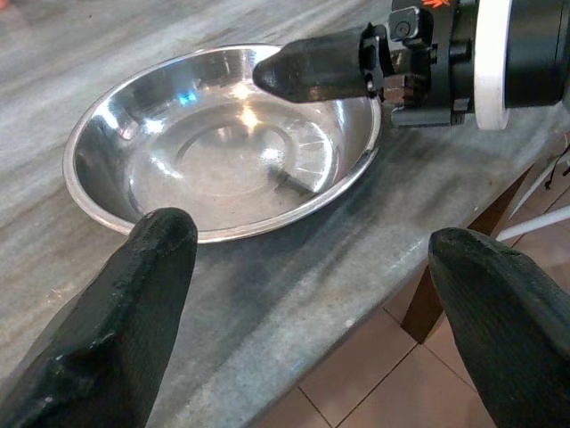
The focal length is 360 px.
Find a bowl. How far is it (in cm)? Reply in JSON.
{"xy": [187, 135], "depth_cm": 22.9}
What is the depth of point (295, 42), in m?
0.18
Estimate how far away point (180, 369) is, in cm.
13.9
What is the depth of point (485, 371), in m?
0.07
